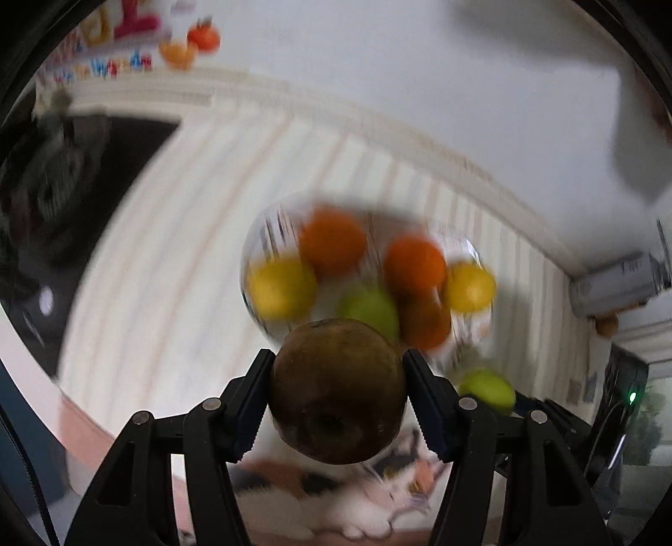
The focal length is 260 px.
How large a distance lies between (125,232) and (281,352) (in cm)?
27.7

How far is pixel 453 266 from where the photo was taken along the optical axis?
246 mm

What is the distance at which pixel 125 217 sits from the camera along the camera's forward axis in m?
0.227

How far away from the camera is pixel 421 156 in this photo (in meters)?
0.309

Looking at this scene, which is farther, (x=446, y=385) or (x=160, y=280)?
(x=160, y=280)

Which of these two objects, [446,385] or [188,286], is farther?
[188,286]

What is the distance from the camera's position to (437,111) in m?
0.242

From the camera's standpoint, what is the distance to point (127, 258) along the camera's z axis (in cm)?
21.9

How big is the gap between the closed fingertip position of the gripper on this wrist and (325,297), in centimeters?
12.5

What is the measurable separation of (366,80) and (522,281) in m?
0.363

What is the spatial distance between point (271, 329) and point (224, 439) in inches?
6.19

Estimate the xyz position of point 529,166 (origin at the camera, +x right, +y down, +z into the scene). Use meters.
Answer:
(0.257, -0.159, 0.247)

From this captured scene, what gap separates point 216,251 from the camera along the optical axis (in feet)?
0.806

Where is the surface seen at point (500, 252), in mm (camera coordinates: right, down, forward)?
(244, -50, 331)

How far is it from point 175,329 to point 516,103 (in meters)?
0.437

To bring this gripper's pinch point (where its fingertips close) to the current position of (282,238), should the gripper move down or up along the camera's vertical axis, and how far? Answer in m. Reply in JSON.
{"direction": "up", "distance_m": 0.082}

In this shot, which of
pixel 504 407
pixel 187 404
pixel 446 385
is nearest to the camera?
pixel 446 385

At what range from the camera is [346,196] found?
292 mm

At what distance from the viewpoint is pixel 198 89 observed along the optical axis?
270 millimetres

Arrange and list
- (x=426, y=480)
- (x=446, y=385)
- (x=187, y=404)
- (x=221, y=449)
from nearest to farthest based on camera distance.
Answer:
1. (x=221, y=449)
2. (x=446, y=385)
3. (x=187, y=404)
4. (x=426, y=480)

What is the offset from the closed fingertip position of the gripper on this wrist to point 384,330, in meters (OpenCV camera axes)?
(0.038, 0.002, 0.077)

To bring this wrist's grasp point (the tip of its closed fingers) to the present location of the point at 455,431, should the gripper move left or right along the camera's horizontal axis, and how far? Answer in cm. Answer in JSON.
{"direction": "right", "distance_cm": 3.6}

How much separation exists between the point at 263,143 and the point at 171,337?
254 millimetres

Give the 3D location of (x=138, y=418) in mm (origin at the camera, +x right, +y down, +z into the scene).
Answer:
(-67, 44, 58)

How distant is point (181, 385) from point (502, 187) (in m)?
0.479

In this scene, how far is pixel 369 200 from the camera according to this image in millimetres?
297

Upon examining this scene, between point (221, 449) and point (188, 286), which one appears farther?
point (188, 286)
